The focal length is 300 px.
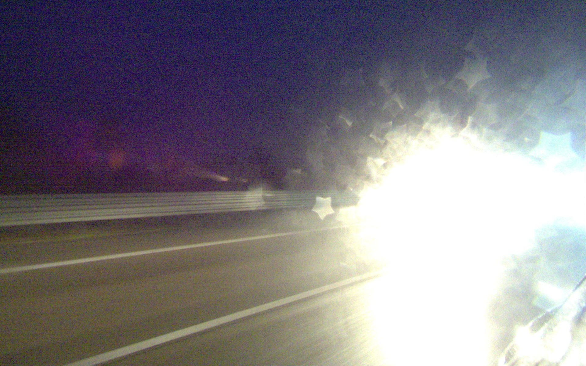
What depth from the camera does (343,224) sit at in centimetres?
1052

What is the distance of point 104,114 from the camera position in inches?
2014

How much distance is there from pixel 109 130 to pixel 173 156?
14939 mm

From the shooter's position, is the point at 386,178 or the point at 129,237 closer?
the point at 129,237

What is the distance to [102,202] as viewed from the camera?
28.5 feet

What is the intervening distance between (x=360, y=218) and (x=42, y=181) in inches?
2074

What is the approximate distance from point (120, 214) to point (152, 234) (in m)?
1.07

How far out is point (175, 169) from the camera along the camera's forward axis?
64.5 m

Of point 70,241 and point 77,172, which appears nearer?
point 70,241

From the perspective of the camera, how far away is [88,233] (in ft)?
26.9

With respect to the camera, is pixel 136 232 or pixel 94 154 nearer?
pixel 136 232

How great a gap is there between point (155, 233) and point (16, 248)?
3.16 m

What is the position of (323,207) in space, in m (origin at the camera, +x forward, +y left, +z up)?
(14.54, -1.67, -1.31)

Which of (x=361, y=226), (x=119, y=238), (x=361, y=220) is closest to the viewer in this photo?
(x=119, y=238)

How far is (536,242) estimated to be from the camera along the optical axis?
7.42m

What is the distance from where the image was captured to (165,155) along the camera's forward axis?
63732mm

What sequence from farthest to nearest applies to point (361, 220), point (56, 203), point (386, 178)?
point (386, 178) > point (361, 220) > point (56, 203)

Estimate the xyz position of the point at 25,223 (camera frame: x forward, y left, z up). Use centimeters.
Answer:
(766, 665, -107)

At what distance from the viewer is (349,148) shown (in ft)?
3.86

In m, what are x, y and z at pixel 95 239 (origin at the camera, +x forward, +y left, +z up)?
(8.20, 5.26, -1.56)

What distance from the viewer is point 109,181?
50.0 metres

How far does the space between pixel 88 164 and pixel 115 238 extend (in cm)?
4691

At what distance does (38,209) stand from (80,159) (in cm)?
4642
